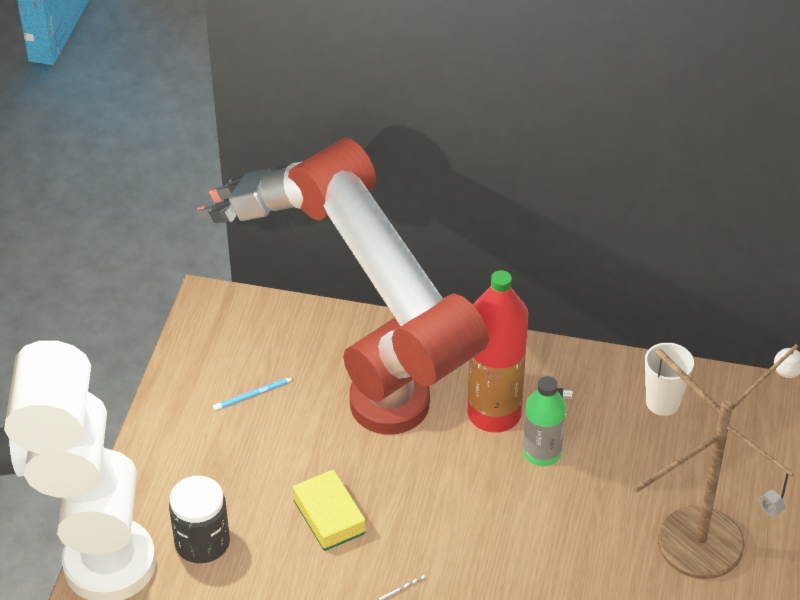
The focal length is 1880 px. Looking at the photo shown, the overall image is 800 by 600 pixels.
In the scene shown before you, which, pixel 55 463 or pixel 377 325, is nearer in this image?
pixel 55 463

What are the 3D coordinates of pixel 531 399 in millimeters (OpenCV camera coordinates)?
(202, 153, 2892)

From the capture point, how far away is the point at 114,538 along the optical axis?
2.691 metres

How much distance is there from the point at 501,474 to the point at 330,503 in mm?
280

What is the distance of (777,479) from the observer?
294.5 centimetres

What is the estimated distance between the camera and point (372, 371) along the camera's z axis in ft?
9.556

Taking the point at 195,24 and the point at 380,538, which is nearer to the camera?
the point at 380,538

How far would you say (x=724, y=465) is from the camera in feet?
9.725

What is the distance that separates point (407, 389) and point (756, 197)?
0.696 meters

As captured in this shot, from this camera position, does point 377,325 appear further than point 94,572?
Yes

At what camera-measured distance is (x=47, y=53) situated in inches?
180.62

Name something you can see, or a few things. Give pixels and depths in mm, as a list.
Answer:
- jar [199,519]: 2758 mm
- bottle [499,359]: 2883 mm

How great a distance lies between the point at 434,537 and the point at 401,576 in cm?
8.7

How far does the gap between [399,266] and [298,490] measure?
37.6 cm

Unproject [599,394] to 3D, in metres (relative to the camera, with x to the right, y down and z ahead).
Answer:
(0.324, 0.154, 3.065)

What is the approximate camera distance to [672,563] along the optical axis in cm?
282.2

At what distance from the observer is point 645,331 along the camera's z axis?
3.474 metres

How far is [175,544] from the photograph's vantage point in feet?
9.305
